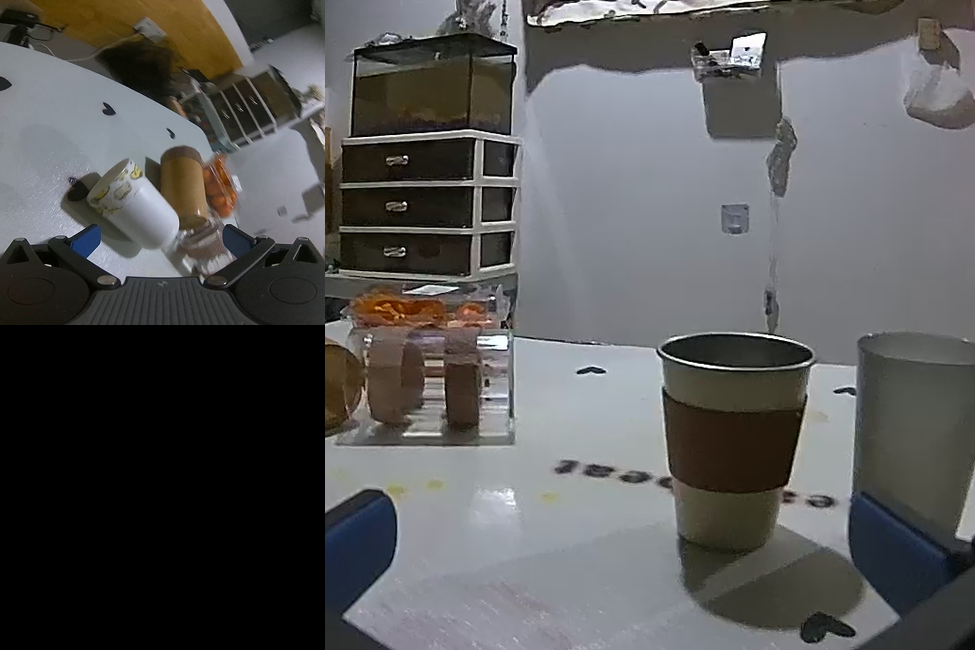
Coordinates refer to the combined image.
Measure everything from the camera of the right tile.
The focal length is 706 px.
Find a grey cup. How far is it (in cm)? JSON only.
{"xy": [921, 432], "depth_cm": 31.4}
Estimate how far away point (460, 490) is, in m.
0.421
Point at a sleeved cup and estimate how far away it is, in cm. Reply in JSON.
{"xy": [732, 441], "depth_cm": 33.6}
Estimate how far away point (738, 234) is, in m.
1.342
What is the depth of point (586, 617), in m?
0.292
